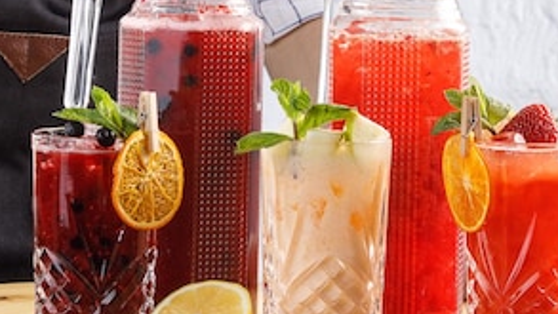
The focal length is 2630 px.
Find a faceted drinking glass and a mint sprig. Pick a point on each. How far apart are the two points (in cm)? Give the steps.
Faceted drinking glass: at (324, 250), depth ≈ 162.8 cm
Mint sprig: at (298, 117), depth ≈ 162.0 cm
Difference in the image plane ≈ 8.4 cm
Depth difference = 162.8 − 162.0 = 0.8 cm
Distance = √(difference in the image plane² + depth difference²) = √(8.4² + 0.8²) = 8.4 cm
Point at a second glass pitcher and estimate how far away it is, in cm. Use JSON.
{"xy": [406, 98], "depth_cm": 171.5}
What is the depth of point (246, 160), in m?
1.70
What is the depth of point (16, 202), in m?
2.10
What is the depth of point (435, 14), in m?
1.73
